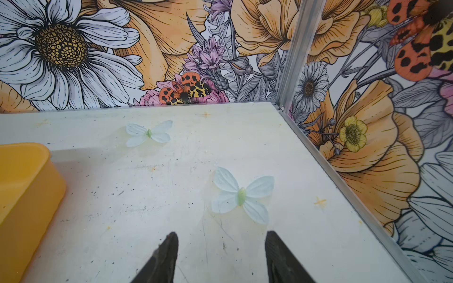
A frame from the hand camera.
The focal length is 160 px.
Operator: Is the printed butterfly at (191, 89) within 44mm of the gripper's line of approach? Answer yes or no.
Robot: no
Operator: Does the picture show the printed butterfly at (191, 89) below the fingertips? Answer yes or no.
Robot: no
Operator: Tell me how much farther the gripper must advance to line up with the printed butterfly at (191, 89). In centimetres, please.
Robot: about 42.8cm
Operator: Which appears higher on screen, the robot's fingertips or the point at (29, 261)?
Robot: the robot's fingertips
